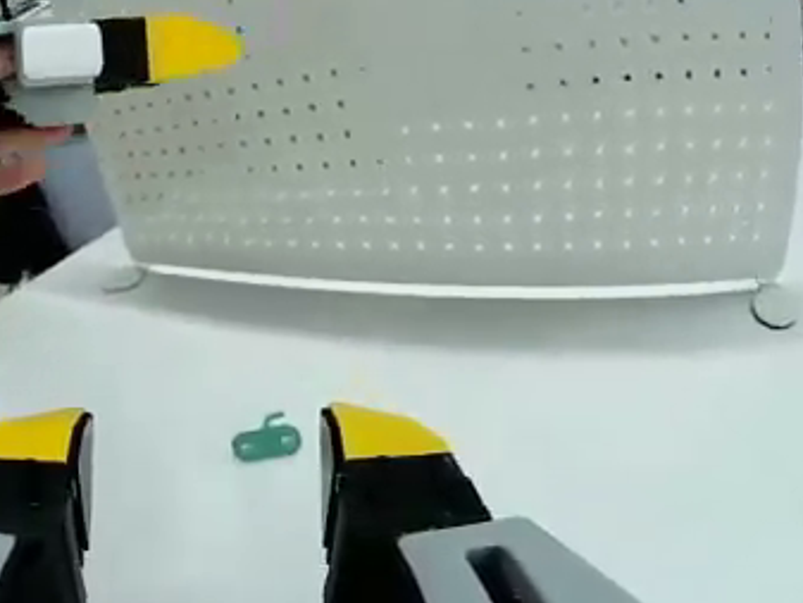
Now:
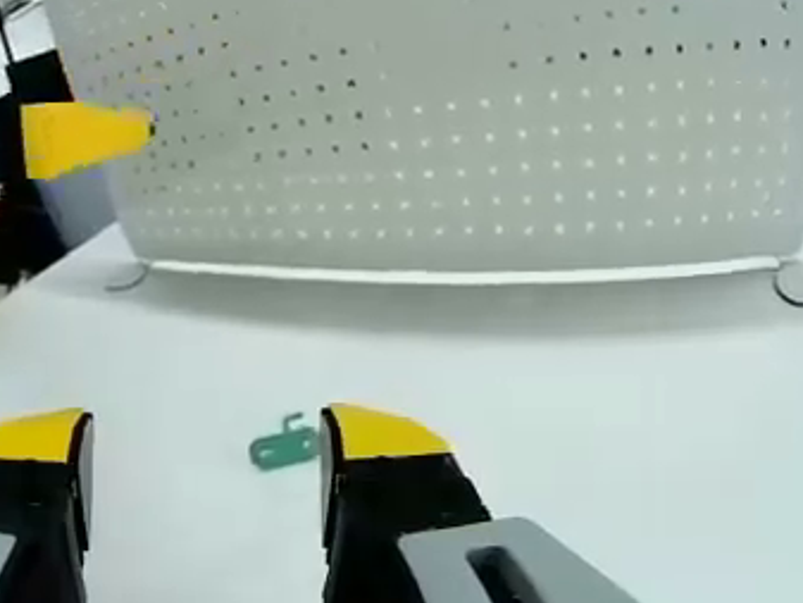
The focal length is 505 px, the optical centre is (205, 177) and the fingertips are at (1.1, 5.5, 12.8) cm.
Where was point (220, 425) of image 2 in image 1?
[212, 424]
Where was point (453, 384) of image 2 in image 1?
[438, 391]
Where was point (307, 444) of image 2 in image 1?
[286, 439]
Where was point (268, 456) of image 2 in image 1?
[248, 449]
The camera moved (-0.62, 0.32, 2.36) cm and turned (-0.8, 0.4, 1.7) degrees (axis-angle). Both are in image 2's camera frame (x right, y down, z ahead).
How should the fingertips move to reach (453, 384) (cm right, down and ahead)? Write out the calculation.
In image 1: (438, 391)
Lens distortion: too large to triangulate
Depth ≈ 28.1 cm
Right of the camera ≈ 16.2 cm
Down from the camera ≈ 13.6 cm
From the fingertips = (right, down, depth) - fingertips = (16.2, 13.6, 28.1) - (1.1, 5.5, 12.8) = (15.1, 8.1, 15.3) cm
Between the fingers? no
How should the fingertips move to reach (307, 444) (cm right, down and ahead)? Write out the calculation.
In image 1: (286, 439)
Lens distortion: too large to triangulate
Depth ≈ 26.4 cm
Right of the camera ≈ 6.0 cm
Down from the camera ≈ 15.8 cm
From the fingertips = (right, down, depth) - fingertips = (6.0, 15.8, 26.4) - (1.1, 5.5, 12.8) = (4.9, 10.3, 13.6) cm
Between the fingers? no
